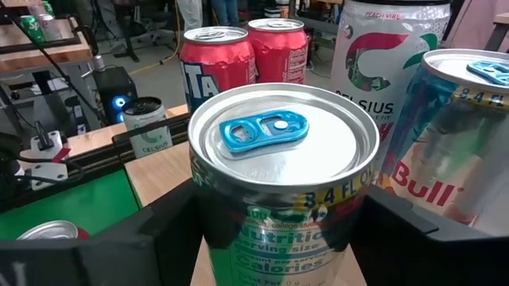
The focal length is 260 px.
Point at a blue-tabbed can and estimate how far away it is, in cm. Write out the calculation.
Position in the image: (282, 159)
Edges: (195, 184), (369, 184)
Apparent size = 369 - 195 = 174 px
Actual size ≈ 4.9 cm
Depth = focal length · actual size / apparent size = 260 · 4.9 / 174 = 7.3 cm
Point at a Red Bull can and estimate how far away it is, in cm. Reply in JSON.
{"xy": [461, 151], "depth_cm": 10.8}
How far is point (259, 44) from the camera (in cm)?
23.2
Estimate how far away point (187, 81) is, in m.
0.21
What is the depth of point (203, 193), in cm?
7.4
